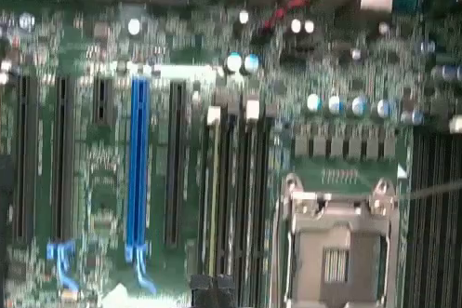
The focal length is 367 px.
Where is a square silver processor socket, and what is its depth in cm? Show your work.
Location: (337, 258)
Edge pixels: (288, 253), (397, 258)
Size in the image = √((397 − 288)² + (258 − 253)²) = 109 px
Physical size ≈ 6.7 cm
Depth = focal length × physical size ÷ size in the image = 367 × 6.7 ÷ 109 = 22.6 cm
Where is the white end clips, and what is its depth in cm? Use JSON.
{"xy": [214, 115], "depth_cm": 19.1}
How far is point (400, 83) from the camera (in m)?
0.21
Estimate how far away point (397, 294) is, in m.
0.22
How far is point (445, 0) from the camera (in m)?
0.20
